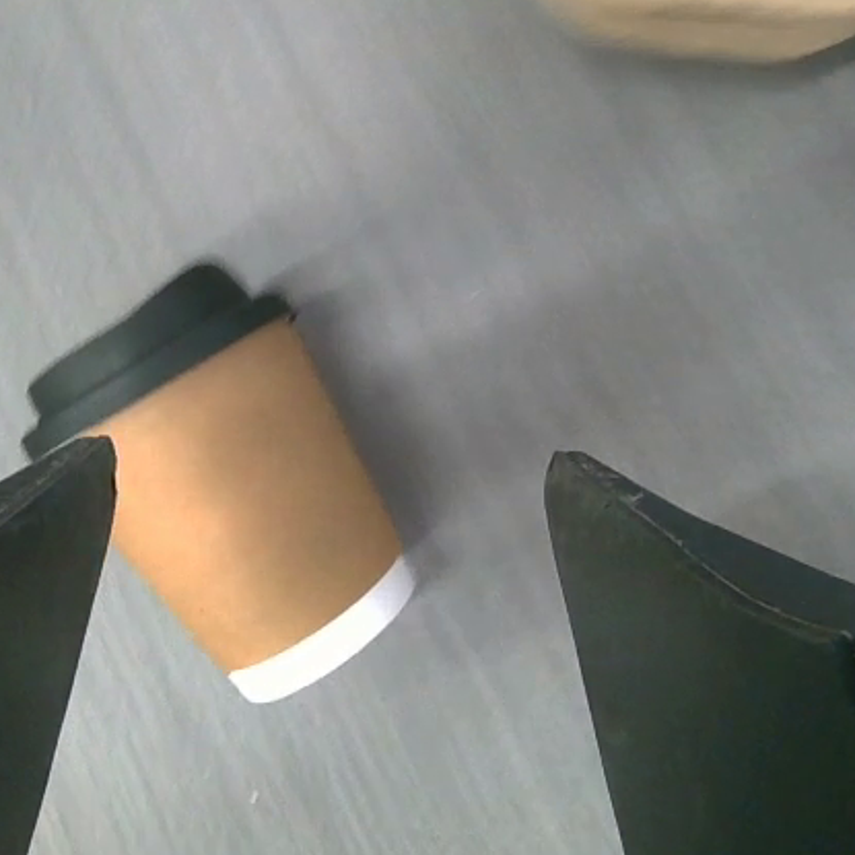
<question>Guess how far the cup @ (x=252, y=518) is from the lens. Roughly is fine.</question>
<answer>21 cm</answer>
<question>4 cm wide hole, the cup @ (x=252, y=518) pass or not</question>
<answer>no</answer>
<question>Which of these is bigger in the real scene: the cup @ (x=252, y=518) or the black lid @ (x=202, y=310)?</question>
<answer>the cup</answer>
<question>need distance the cup @ (x=252, y=518) to the black lid @ (x=202, y=310)
Roughly is fine.</question>
<answer>6 cm</answer>
